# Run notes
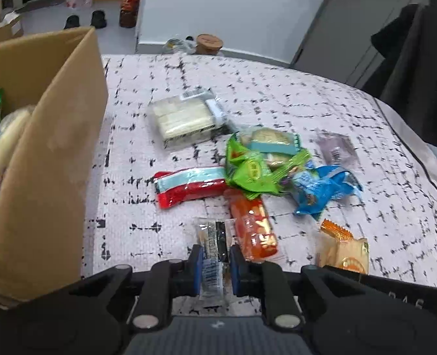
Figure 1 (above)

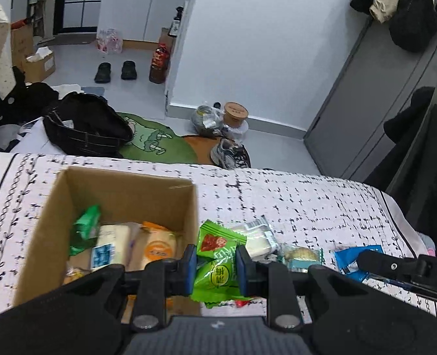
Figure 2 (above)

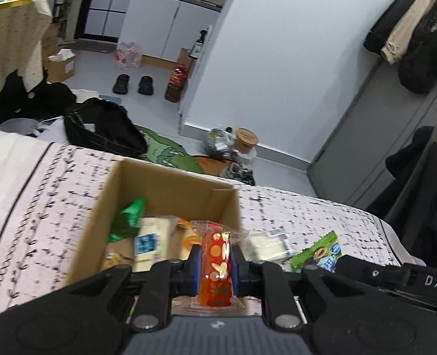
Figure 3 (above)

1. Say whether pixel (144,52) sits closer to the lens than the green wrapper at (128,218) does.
No
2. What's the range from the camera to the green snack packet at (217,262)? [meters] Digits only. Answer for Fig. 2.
0.13
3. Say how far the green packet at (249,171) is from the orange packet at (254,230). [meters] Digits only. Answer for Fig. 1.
0.04
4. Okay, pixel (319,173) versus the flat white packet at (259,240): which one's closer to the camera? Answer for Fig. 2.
flat white packet at (259,240)
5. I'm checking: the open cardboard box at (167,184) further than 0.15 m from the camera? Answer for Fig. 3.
Yes
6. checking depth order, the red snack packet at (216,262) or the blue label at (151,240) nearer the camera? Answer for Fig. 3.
red snack packet
